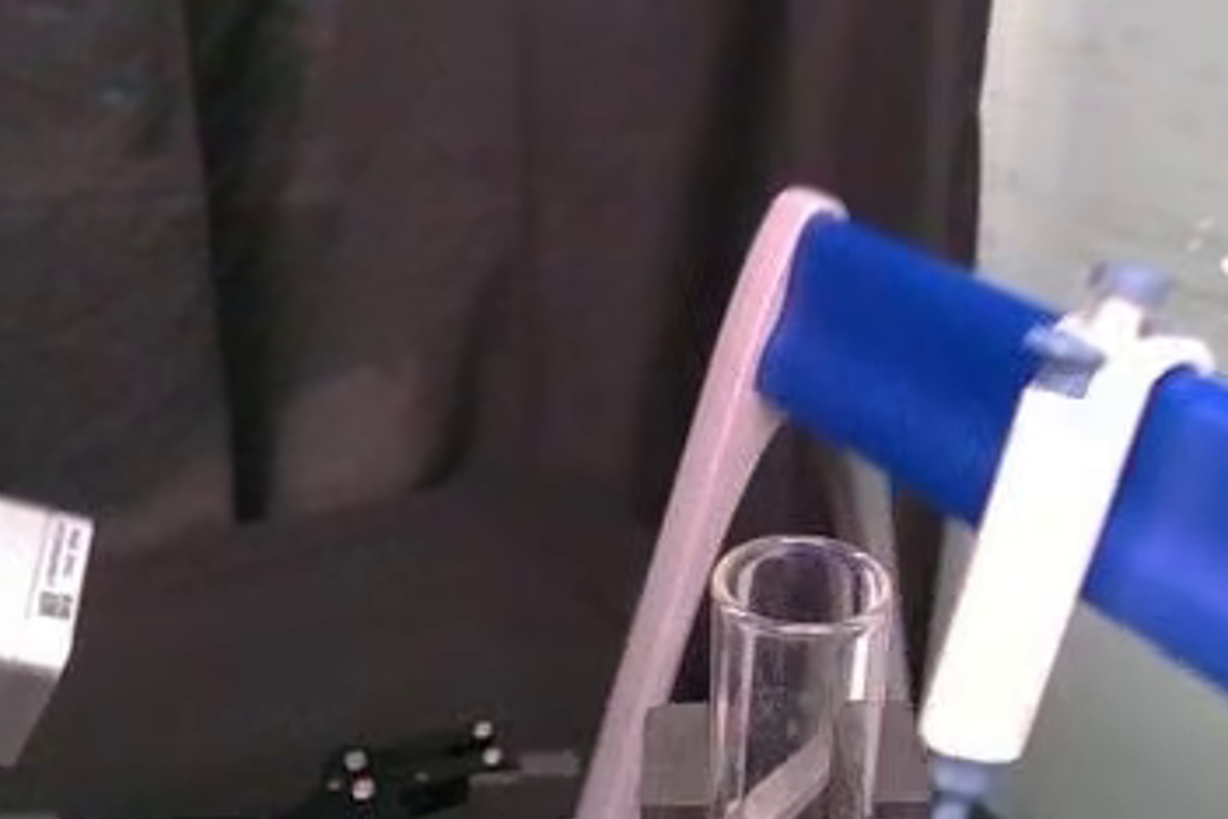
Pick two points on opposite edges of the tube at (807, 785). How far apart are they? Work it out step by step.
Real span: about 1.6 cm
Opposite edges: (714, 781), (871, 789)
Span in the image = sqrt((871 - 714)^2 + (789 - 781)^2) = 157 px
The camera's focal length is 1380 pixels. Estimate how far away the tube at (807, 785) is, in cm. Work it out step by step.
Distance from the camera = focal length * real span / span in the image = 1380 * 1.6 / 157 = 14.1 cm
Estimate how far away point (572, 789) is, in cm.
60.6
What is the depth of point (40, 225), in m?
0.697
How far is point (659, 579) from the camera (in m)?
0.537
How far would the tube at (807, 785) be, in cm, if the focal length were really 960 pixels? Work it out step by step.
Distance from the camera = focal length * real span / span in the image = 960 * 1.6 / 157 = 9.8 cm
